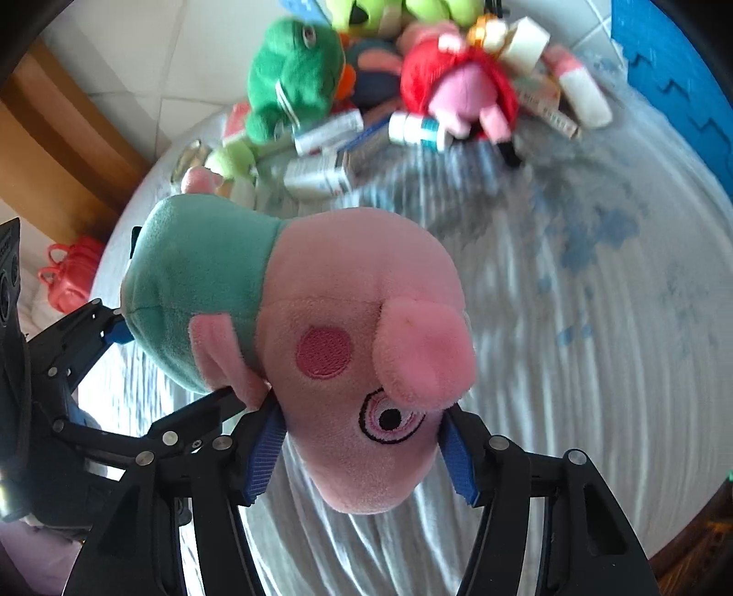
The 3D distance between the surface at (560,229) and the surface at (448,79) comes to 0.153 m.
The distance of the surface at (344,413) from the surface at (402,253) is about 0.051 m.
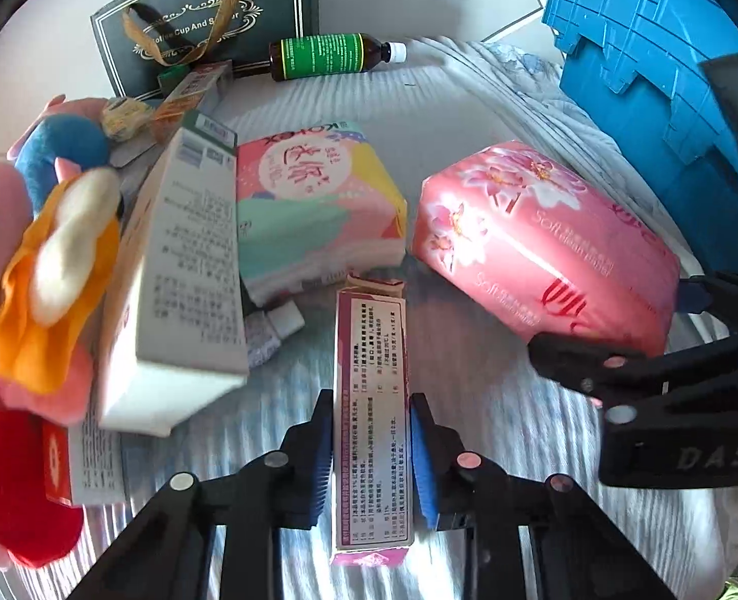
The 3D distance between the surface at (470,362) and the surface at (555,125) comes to 0.275 m.
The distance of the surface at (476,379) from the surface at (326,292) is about 0.079 m.
